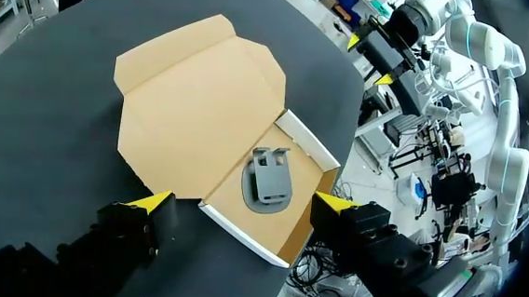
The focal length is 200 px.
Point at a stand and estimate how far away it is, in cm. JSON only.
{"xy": [268, 180], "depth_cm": 26.5}
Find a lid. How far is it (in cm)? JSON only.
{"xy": [192, 105], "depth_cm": 21.2}
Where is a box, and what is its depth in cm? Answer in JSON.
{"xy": [311, 151], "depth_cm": 32.5}
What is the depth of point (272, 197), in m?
0.259
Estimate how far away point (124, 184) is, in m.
0.202
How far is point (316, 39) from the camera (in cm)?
56.1
